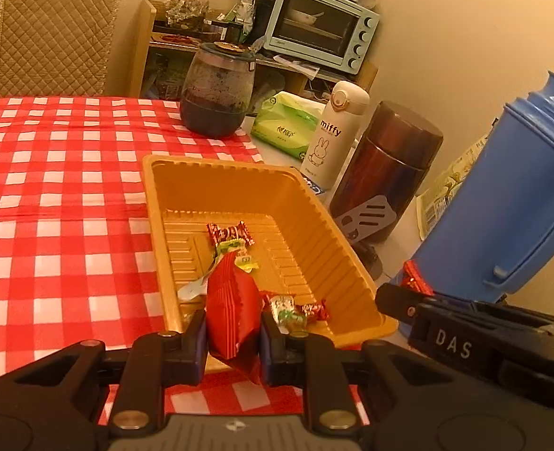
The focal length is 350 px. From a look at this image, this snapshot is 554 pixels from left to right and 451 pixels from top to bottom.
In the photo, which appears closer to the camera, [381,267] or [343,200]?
[381,267]

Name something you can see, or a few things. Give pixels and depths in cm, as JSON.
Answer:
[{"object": "orange tray", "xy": [343, 245], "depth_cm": 38.9}, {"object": "red snack packet", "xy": [232, 312], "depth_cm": 12.6}]

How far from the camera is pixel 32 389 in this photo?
0.056 metres

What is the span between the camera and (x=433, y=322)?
0.429 feet

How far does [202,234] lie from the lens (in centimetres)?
41.8

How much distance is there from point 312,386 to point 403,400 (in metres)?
0.021

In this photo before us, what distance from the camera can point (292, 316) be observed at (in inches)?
12.77

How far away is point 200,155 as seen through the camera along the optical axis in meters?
0.559

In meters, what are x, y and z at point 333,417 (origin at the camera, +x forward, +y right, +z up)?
(0.061, 0.012, -0.037)

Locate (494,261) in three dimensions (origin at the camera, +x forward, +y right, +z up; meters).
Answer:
(0.320, 0.232, -0.036)

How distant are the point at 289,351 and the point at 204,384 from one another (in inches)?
8.22

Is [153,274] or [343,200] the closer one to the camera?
[153,274]

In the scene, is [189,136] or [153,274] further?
[189,136]

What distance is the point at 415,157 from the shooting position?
462mm

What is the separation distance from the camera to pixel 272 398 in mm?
285

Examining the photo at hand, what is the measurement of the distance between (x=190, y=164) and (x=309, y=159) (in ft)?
0.816

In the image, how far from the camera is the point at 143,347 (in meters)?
0.087

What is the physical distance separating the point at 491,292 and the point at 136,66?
3.839ft
